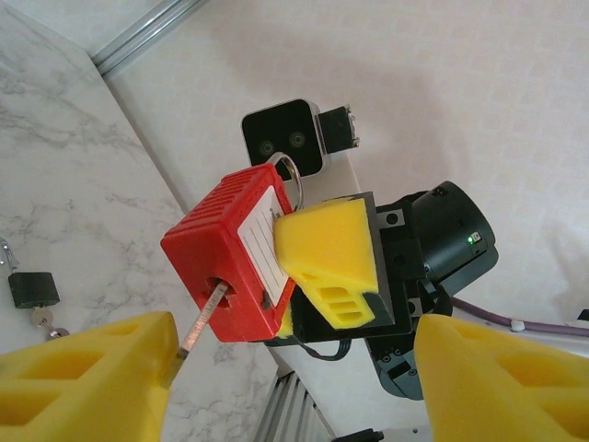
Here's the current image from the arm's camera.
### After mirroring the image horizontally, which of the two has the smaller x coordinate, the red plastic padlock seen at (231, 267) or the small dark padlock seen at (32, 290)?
the red plastic padlock

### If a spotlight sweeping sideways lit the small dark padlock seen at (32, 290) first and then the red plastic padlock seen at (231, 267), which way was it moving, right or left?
right

